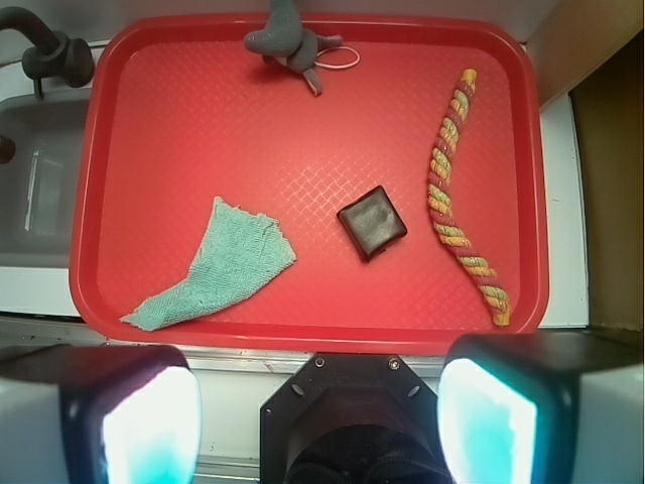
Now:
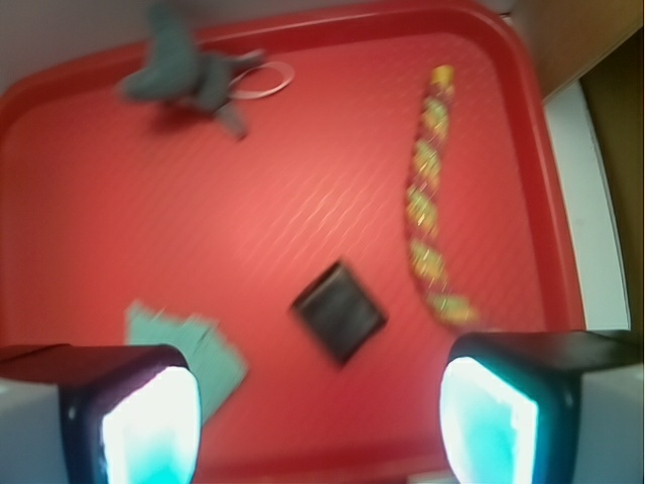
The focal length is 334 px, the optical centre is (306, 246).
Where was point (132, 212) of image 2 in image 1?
[226, 133]
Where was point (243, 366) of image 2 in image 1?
[291, 256]
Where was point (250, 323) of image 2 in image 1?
[302, 226]
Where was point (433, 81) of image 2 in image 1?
[462, 79]
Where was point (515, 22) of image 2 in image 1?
[529, 50]
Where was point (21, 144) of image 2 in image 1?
[145, 69]
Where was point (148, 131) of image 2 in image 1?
[247, 78]
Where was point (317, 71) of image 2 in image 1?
[379, 58]
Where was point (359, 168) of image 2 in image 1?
[399, 131]
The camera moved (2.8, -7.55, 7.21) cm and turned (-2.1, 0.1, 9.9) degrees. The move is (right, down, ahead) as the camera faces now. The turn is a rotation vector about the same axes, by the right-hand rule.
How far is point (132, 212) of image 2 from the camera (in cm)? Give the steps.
Match in image 1: (226, 133)
Lens distortion: small
With the camera's turn undone = (226, 133) rotated by (2.1, -0.1, -9.9) degrees = (205, 135)
Shift in y = 135 - 212 = -77 px
Pixels from centre = 135 - 246 = -111 px
Depth = (focal length * move down - pixels from centre * move ahead) / shift = (334 * (-7.55) - (-111) * 7.21) / (-77) = (-2521.7 - (-800.31)) / (-77) = -1721.39 / (-77) = 22.4 cm
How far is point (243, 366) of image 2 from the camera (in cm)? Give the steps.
Match in image 1: (291, 256)
Lens distortion: small
With the camera's turn undone = (291, 256) rotated by (2.1, -0.1, -9.9) degrees = (291, 246)
Shift in y = 246 - 366 = -120 px
Pixels from centre = 246 - 246 = 0 px
Depth = (focal length * move down - pixels from centre * move ahead) / shift = (334 * (-7.55) - 0 * 7.21) / (-120) = (-2521.7 - 0) / (-120) = -2521.7 / (-120) = 21.0 cm
